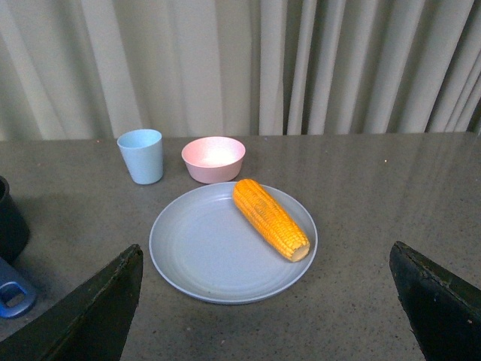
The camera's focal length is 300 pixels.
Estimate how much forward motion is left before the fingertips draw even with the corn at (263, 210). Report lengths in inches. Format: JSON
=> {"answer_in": 10.5}
